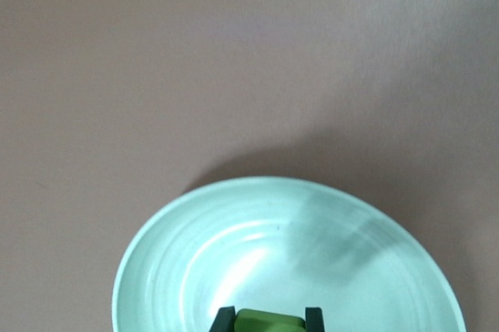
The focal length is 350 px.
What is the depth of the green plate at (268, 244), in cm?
18.4
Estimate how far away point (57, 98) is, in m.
0.207
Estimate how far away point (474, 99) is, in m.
0.167
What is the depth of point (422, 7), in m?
0.161
